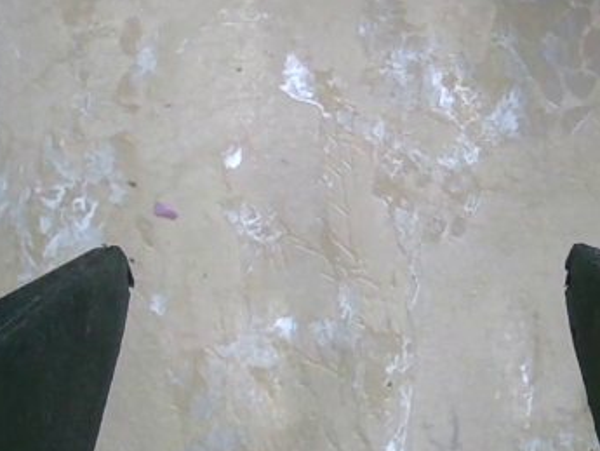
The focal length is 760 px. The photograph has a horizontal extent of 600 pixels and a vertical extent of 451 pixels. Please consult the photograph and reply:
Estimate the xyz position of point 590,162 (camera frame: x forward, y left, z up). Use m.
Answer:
(0.357, -0.141, 0.030)

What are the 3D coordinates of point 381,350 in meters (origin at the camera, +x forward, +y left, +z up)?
(0.328, -0.036, -0.053)

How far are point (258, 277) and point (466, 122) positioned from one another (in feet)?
0.403

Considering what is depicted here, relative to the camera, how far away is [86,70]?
0.338 meters

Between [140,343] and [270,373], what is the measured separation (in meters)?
0.055

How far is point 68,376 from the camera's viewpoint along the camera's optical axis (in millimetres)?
121

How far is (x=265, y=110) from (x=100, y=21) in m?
0.085

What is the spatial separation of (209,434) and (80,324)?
0.202 meters

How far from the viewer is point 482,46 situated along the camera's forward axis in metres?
0.363

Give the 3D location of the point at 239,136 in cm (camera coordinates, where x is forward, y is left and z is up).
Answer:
(34.0, 2.7, 4.0)

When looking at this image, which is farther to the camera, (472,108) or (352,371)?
(472,108)

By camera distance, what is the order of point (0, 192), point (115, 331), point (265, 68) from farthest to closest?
point (265, 68) → point (0, 192) → point (115, 331)

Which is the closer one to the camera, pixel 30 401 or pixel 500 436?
pixel 30 401

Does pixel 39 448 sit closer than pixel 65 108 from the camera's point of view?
Yes

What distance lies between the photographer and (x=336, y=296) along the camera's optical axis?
0.331 meters

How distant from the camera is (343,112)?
1.141ft

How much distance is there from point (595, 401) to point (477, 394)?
0.669 feet

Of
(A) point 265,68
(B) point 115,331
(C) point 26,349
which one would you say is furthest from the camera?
(A) point 265,68

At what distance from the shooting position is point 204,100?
34.1 centimetres

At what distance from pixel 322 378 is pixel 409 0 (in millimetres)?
184

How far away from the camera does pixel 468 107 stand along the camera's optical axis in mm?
355

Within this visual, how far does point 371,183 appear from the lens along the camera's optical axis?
342 mm

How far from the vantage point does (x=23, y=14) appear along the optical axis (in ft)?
1.115
